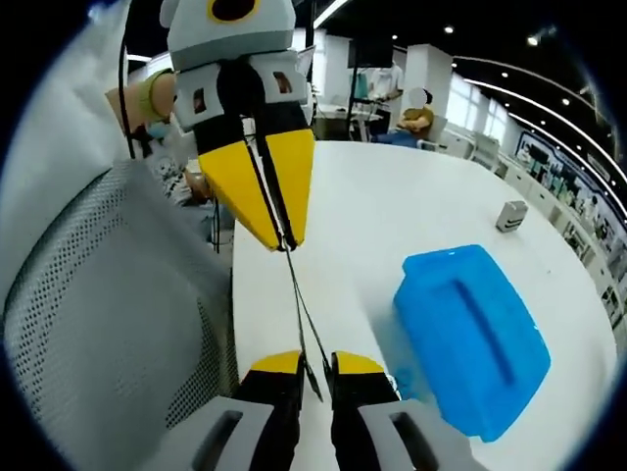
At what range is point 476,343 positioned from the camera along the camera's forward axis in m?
0.148

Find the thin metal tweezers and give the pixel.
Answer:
[297,294]

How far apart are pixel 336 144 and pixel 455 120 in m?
4.989

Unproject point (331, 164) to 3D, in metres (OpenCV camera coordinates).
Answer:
(0.036, -0.202, 0.454)

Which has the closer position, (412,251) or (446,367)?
(446,367)

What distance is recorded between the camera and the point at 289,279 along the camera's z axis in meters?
0.208

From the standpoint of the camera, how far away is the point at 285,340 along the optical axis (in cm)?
15.9

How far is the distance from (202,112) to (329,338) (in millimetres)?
179

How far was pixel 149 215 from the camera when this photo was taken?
122 mm

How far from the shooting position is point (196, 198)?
0.735 m

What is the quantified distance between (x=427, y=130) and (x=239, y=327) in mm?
2254

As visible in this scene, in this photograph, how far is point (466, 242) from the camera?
27.1 cm

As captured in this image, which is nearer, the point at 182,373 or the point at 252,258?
the point at 182,373

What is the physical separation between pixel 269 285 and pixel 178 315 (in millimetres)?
95

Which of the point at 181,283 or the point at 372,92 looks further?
the point at 372,92

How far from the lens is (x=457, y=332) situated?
16.0cm

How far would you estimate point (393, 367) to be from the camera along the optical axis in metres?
0.143

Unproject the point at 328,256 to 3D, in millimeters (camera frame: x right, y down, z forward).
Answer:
(14, 7, 234)
